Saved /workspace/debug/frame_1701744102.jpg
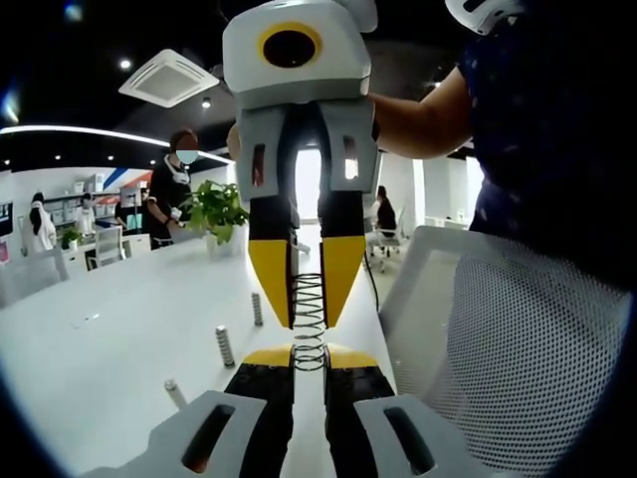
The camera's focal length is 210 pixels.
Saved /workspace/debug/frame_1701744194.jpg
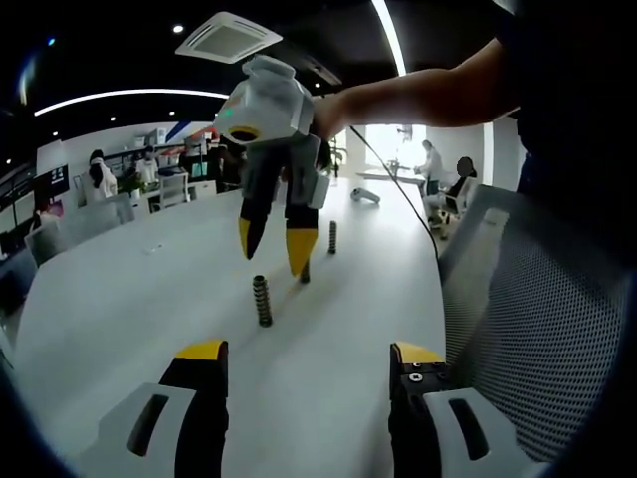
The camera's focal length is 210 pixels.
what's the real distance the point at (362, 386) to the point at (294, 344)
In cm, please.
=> 8 centimeters
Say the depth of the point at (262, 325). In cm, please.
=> 21 centimeters
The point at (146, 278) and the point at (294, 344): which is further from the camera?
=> the point at (146, 278)
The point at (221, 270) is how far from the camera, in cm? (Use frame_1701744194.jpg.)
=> 32 centimeters
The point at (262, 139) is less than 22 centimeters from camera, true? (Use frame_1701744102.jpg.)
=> yep
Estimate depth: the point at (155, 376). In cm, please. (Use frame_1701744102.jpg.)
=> 17 centimeters
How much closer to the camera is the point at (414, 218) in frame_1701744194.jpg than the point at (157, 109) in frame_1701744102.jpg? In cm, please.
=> 162 centimeters
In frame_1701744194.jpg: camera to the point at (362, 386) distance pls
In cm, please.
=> 14 centimeters
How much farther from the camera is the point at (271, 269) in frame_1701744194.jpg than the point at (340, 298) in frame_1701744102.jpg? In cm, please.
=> 23 centimeters
